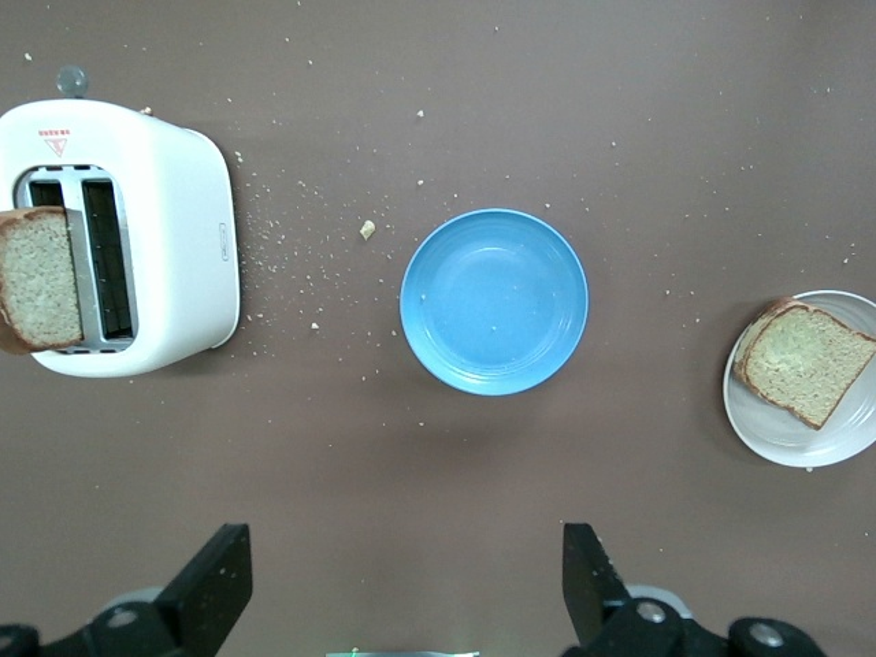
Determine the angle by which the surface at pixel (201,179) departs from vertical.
0 degrees
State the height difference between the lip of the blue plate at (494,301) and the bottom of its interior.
17mm
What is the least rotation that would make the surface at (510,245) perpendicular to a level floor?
78 degrees
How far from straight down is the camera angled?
10 degrees
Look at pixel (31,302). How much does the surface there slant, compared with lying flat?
90 degrees
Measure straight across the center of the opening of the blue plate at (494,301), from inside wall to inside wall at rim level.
185mm
